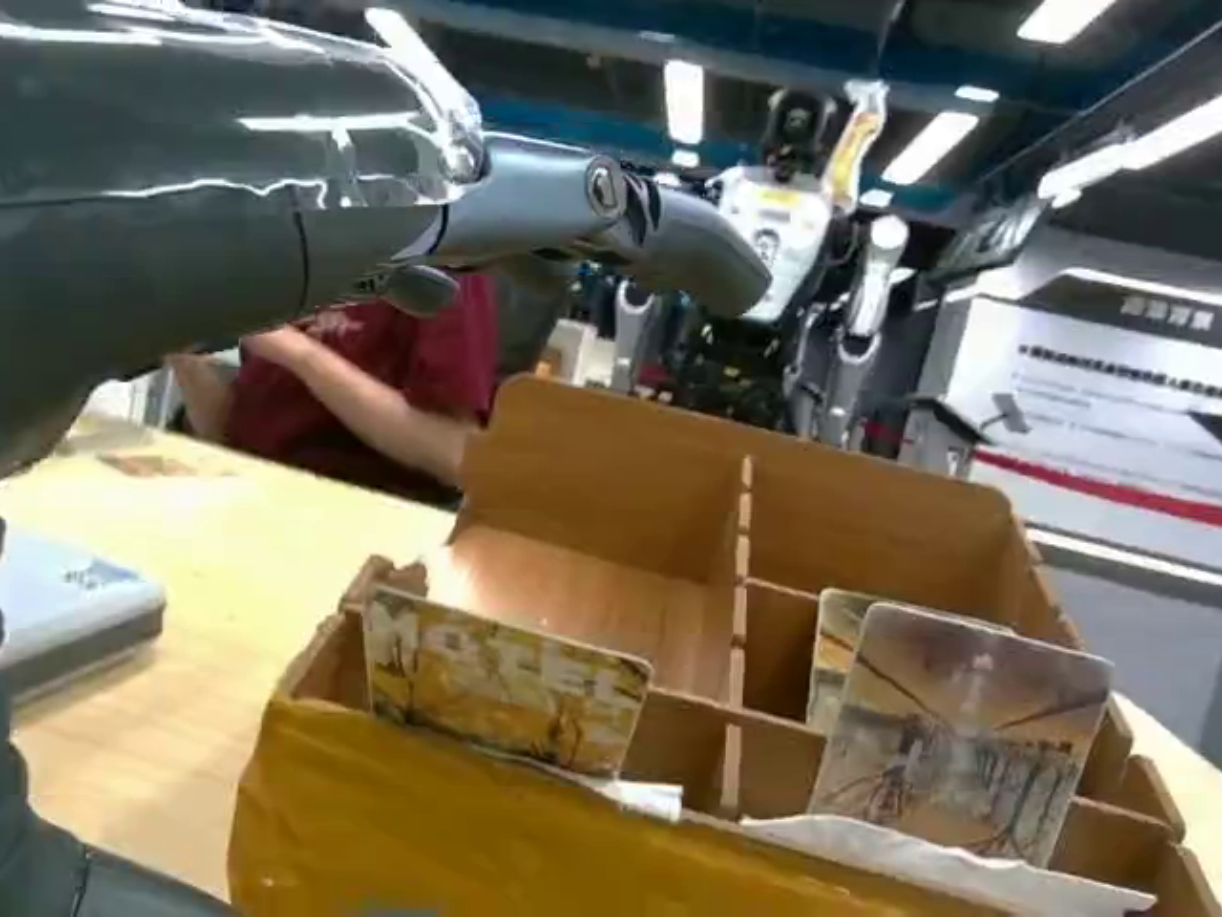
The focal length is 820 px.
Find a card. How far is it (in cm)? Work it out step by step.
Location: (974, 705)
Endpoints: (842, 701), (1081, 770)
Size in the image = sqrt((1081 - 842)**2 + (770 - 701)**2) = 249 px
Real size ~ 5.2 cm
Depth = focal length * real size / size in the image = 820 * 5.2 / 249 = 17.1 cm
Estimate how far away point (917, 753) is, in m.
0.18
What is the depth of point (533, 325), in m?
1.00
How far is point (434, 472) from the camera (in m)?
0.95
